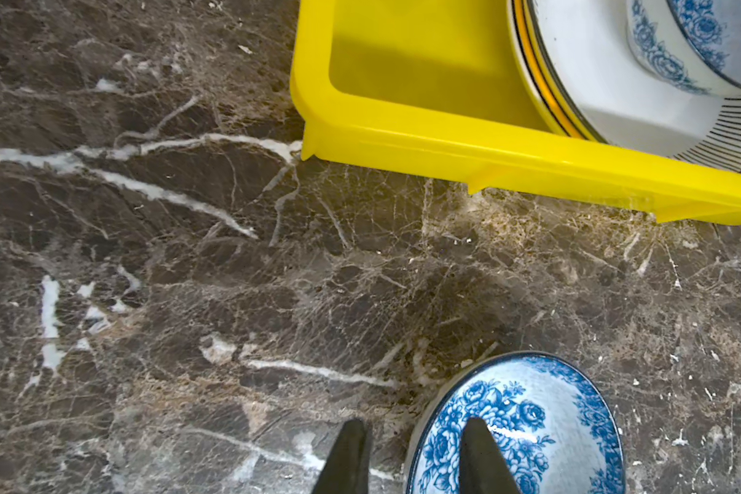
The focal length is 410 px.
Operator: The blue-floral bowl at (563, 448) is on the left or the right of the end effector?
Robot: Right
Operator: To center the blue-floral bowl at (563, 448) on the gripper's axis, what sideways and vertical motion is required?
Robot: 86mm right, then 127mm down
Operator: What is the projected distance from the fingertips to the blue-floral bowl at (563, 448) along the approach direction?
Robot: About 89mm
